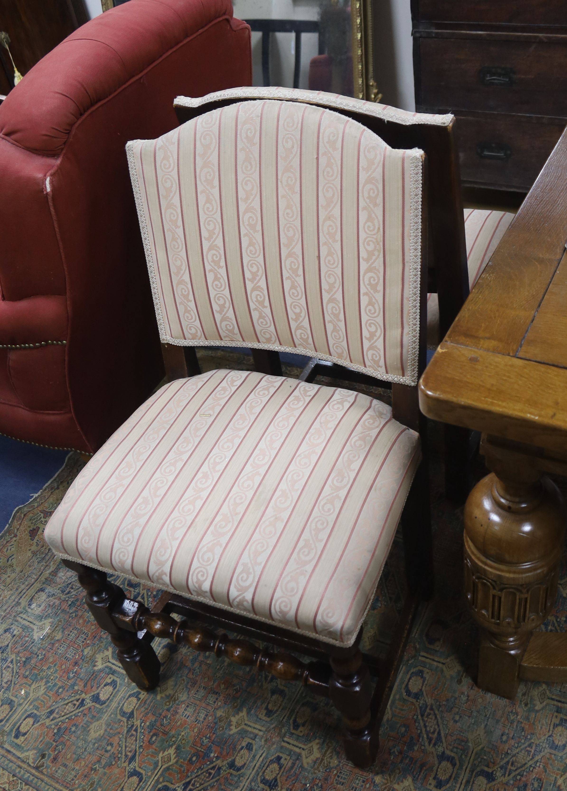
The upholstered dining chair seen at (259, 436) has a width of 0.39 metres.
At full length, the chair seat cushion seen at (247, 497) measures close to 0.48 metres.
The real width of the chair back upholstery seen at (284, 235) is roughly 0.47 metres.
